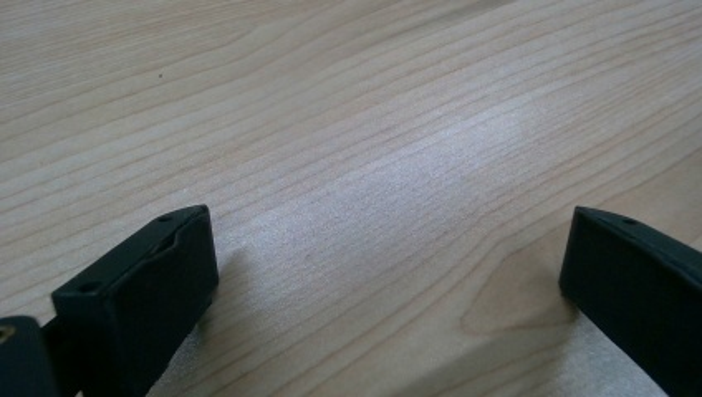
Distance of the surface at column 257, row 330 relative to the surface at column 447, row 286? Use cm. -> 5.1 centimetres
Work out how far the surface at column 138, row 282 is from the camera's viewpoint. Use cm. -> 6.0 centimetres
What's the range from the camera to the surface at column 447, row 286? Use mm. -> 96 millimetres
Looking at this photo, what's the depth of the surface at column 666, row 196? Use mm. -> 109 millimetres
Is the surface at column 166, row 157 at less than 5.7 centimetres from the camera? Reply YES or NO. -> NO
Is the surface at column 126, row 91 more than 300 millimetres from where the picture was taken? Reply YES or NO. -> NO
